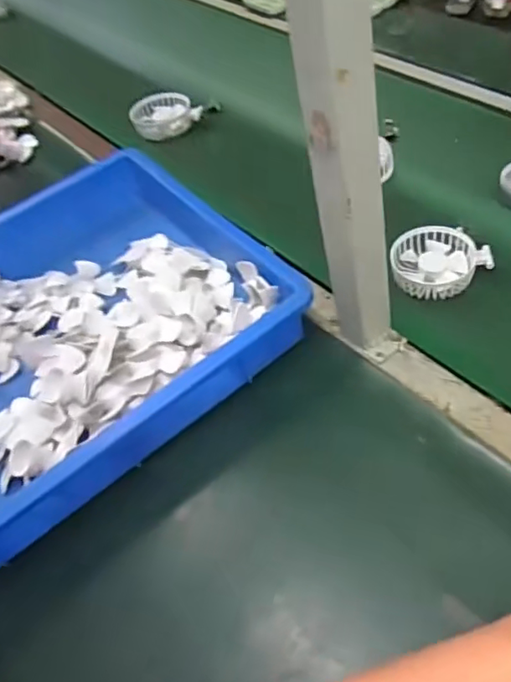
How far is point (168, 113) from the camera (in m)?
0.857
